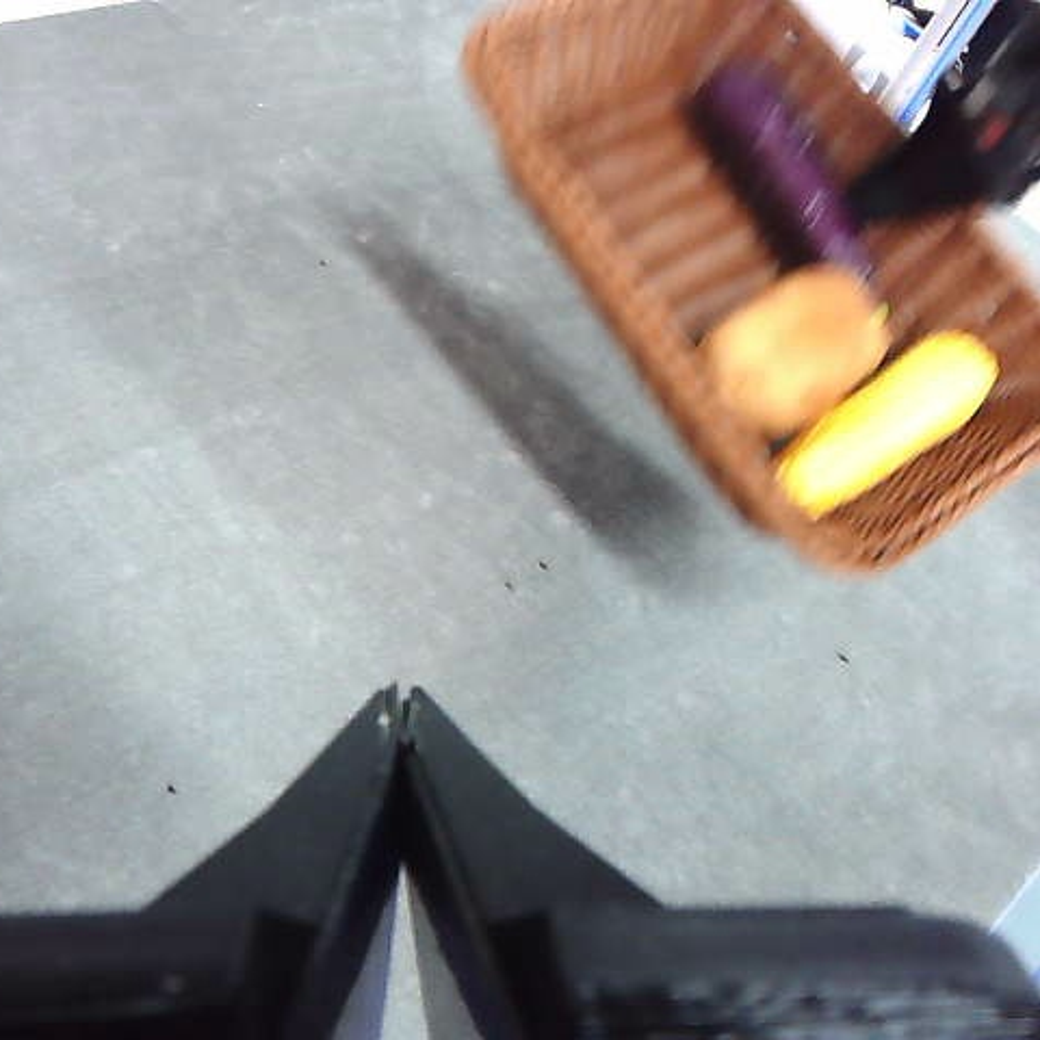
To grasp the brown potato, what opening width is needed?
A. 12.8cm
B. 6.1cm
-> B
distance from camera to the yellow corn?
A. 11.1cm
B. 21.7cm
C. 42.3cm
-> C
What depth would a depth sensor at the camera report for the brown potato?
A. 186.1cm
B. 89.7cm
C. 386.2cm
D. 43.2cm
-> D
